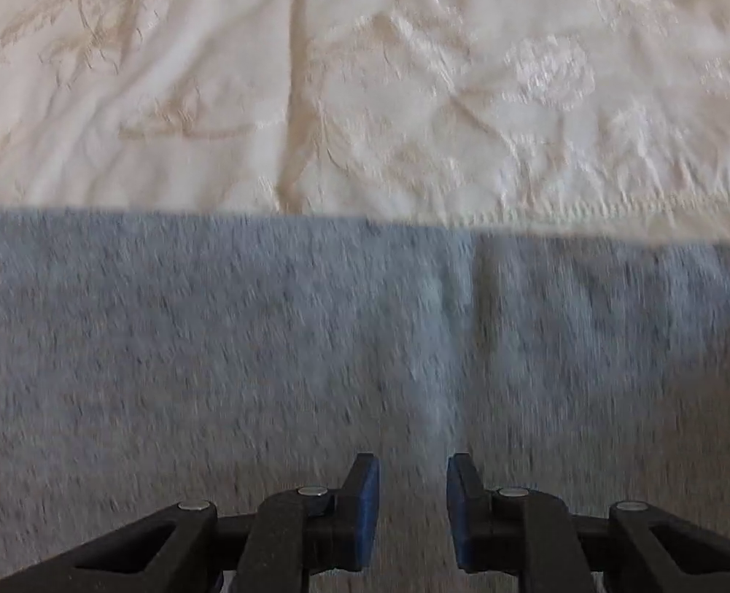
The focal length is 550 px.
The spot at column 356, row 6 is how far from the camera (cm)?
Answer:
27.0 cm.
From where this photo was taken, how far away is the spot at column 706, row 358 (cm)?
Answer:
19.9 cm.
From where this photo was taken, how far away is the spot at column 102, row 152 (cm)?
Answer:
24.3 cm.
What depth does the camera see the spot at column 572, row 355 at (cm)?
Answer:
20.3 cm.
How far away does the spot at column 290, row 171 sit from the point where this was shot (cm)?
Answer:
23.6 cm.
